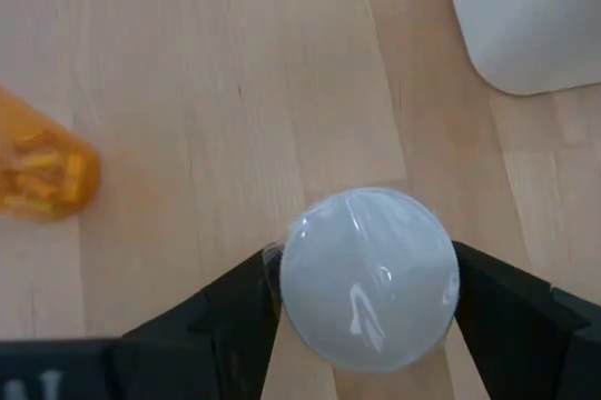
Q1. If both were identical tools, which would look larger to this wrist camera, the white cap @ [370, 272] or the bottle @ [40, 171]?
(A) the bottle (B) the white cap
A1. B

Q2. If the two were slid sideways, each keeping its distance from the camera, until they overlapped in the picture, which of the bottle @ [40, 171] or the white cap @ [370, 272] would be partly hidden?
(A) the white cap (B) the bottle
A2. B

Q3. With col = 1 - int(2 * x / width), which index would the bottle @ [40, 171] get, column 0 or column 1?
(A) column 1 (B) column 0
A3. A

Q4. If a spotlight crossed the photo starting at the right edge, would it light the bottle @ [40, 171] before or after lighting the centre?
(A) before (B) after
A4. B

